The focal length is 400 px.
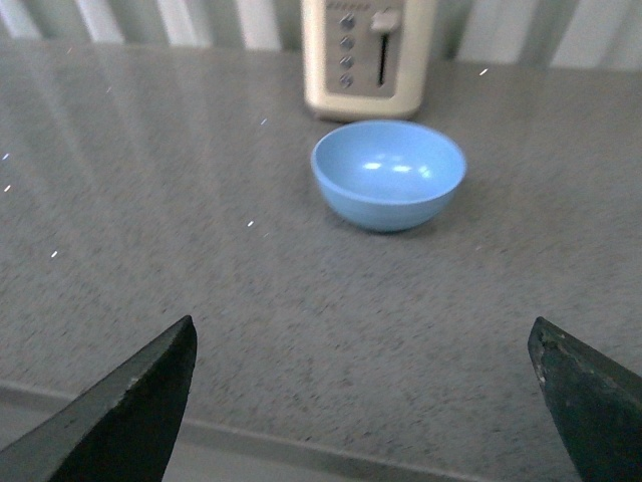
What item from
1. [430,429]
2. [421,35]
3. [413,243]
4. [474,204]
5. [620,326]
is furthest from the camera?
[421,35]

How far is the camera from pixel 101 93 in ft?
2.052

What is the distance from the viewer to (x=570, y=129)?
50.2 cm

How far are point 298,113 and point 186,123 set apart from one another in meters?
0.153

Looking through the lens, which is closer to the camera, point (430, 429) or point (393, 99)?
point (430, 429)

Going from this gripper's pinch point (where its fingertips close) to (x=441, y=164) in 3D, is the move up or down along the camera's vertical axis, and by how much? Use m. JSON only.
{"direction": "up", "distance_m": 0.098}

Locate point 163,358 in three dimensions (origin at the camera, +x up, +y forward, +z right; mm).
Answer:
(-23, 81, -32)

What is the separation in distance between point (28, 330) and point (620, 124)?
2.221ft

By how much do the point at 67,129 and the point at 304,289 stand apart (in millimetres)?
440

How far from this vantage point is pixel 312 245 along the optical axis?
0.354 metres

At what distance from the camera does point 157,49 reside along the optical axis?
0.784 meters

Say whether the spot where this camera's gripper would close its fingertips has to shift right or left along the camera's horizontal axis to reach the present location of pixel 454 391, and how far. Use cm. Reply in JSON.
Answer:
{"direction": "right", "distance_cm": 7.5}

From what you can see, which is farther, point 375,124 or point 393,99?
point 393,99

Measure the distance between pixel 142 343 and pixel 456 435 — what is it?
21.5 cm

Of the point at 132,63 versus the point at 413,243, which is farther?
the point at 132,63

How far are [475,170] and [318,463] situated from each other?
0.343m

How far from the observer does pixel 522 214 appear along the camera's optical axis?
0.377 metres

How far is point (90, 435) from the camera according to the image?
6.2cm

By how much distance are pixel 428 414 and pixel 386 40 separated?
374 mm

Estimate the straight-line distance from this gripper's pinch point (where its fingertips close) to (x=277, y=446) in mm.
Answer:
161

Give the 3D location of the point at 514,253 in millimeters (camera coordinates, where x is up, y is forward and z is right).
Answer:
(-6, 339, 165)

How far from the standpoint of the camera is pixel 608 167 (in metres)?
0.433

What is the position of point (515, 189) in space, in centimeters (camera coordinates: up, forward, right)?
(5.9, 40.7, 19.9)

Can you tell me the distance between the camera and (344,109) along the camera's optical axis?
0.489m

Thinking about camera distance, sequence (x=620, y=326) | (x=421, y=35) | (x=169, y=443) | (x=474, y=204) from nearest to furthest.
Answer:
(x=169, y=443) → (x=620, y=326) → (x=474, y=204) → (x=421, y=35)

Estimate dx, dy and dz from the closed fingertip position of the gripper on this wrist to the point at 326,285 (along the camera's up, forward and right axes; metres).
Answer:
(-0.009, 0.216, -0.004)

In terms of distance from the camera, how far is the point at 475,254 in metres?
0.339
